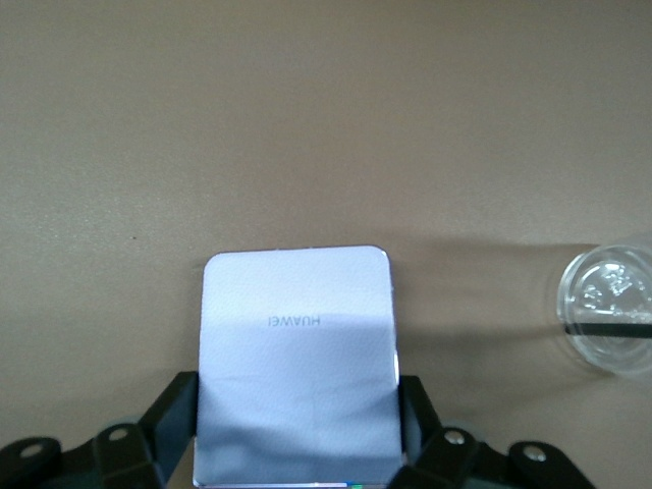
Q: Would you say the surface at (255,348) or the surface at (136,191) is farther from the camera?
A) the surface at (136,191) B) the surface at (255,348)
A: A)
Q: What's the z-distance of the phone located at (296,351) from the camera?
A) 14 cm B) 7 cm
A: A)
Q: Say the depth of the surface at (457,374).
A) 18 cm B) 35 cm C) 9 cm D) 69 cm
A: A)
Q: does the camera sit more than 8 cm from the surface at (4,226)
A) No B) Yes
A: B)
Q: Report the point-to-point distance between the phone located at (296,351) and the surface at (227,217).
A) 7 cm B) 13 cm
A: A)
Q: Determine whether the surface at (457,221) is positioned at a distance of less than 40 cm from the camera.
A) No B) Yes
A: B)
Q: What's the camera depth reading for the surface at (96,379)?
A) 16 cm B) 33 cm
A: A)
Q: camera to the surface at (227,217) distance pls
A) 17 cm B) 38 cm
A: A)
